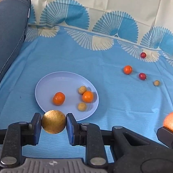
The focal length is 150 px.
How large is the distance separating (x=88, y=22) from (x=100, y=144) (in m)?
0.761

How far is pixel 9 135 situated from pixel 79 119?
34.8 cm

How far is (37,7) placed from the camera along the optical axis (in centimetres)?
64.7

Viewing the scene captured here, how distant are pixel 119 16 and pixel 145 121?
55.1 cm

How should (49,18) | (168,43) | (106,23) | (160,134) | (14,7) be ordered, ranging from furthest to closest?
(168,43)
(106,23)
(49,18)
(14,7)
(160,134)

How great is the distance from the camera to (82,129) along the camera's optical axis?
10.9cm

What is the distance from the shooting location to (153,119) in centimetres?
48.7

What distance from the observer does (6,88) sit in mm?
433

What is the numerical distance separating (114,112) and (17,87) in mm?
322

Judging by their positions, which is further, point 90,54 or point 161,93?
point 90,54

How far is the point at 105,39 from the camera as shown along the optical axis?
2.548ft

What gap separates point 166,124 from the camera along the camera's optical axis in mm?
162

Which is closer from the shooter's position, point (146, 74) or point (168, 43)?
point (146, 74)

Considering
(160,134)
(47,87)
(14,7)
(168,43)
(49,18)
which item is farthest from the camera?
(168,43)

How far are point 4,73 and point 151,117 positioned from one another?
0.531 m

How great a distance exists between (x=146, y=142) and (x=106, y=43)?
72.7 centimetres

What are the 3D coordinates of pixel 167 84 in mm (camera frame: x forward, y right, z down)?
(652, 390, -4)

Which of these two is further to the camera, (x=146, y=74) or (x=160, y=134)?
(x=146, y=74)

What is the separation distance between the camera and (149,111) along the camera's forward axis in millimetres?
518

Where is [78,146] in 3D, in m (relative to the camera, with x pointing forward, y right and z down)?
(0.375, -0.015, 0.156)

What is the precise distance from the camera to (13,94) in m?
0.426

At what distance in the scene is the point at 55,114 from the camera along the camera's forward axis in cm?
13.2

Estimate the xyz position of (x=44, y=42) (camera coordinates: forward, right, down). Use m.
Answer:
(0.643, -0.184, -0.200)
